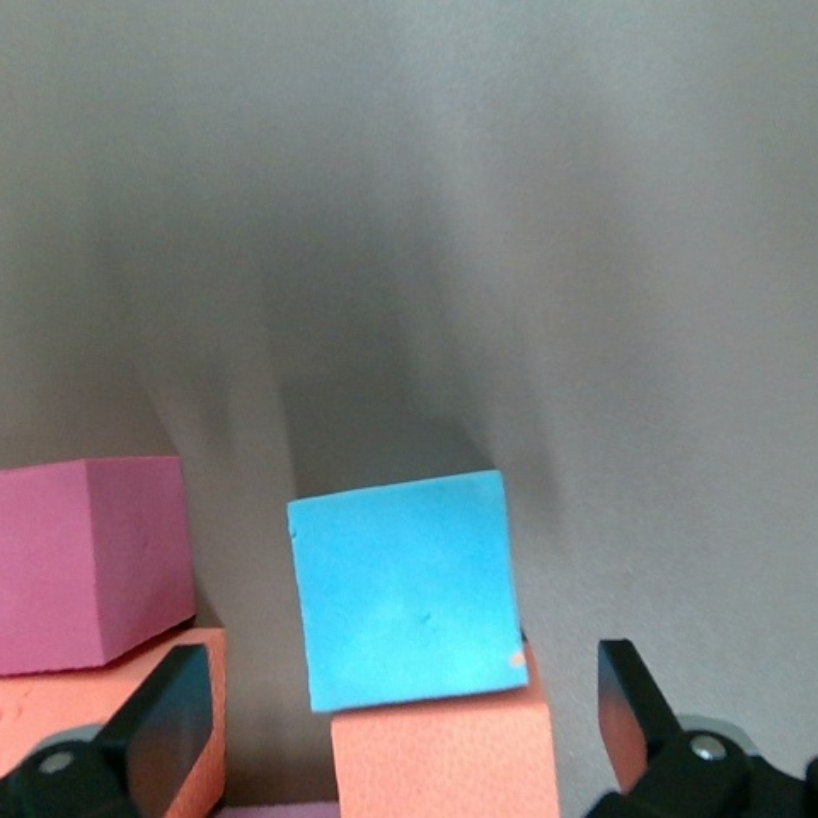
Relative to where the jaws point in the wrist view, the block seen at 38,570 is 12 mm up.
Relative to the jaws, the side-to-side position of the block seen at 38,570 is 107 mm to the left.
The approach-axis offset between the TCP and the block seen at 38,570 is 26 mm.
